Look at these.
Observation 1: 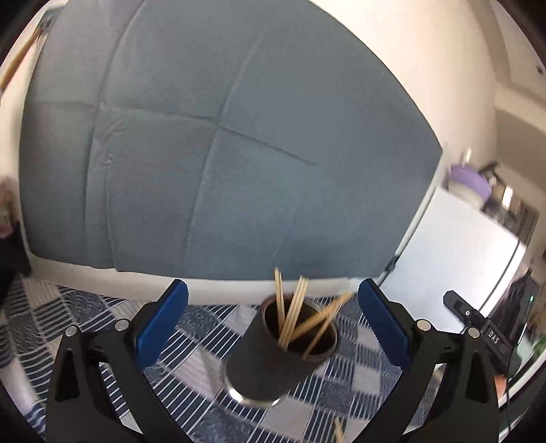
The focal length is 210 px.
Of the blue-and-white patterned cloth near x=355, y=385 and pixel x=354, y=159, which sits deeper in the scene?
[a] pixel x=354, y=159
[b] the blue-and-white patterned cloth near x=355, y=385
a
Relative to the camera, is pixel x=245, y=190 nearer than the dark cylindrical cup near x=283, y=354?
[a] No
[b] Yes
a
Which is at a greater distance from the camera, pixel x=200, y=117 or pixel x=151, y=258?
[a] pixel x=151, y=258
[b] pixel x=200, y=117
a
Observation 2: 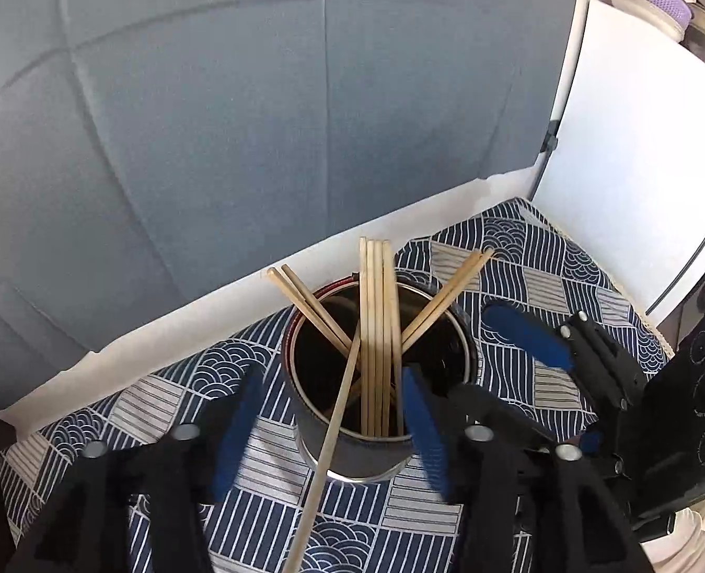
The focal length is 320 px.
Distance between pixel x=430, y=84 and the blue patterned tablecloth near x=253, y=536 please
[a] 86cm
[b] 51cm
b
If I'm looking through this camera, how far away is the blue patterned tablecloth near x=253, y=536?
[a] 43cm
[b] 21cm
b
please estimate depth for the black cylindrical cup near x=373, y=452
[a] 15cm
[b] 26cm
a
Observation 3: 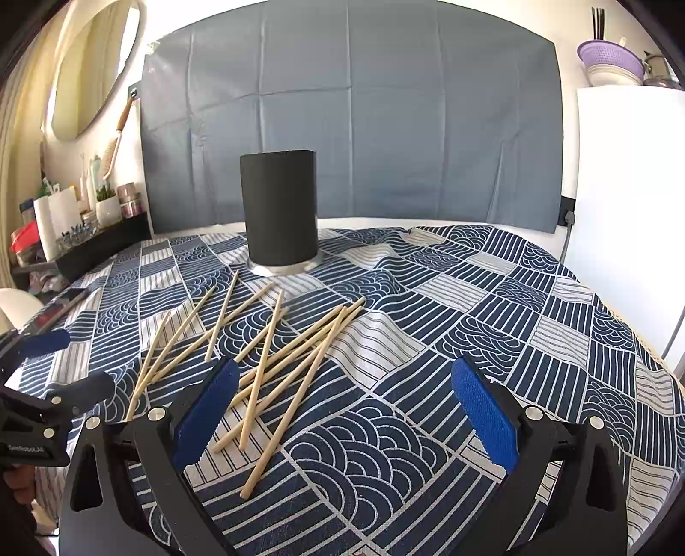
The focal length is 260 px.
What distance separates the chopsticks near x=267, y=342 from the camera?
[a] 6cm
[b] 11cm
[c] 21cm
c
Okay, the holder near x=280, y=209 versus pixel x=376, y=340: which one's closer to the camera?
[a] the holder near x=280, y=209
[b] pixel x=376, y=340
b
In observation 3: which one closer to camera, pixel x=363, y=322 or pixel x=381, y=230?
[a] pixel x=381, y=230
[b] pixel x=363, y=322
b
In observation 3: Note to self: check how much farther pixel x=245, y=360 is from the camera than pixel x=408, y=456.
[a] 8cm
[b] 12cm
a
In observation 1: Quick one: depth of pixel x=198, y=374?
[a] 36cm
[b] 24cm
b
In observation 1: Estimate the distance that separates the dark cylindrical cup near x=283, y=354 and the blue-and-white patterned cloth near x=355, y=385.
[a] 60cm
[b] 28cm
b
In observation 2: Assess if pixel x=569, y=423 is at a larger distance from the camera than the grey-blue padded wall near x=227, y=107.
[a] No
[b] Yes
b
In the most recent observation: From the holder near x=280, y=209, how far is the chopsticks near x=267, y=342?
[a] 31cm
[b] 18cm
b
